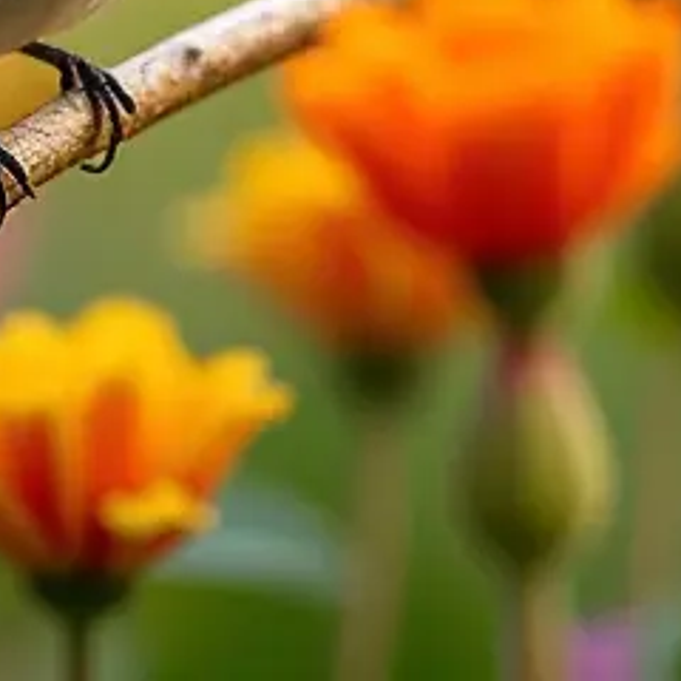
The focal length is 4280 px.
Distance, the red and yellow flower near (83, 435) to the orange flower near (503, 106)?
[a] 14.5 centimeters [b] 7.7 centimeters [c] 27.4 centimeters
[b] 7.7 centimeters
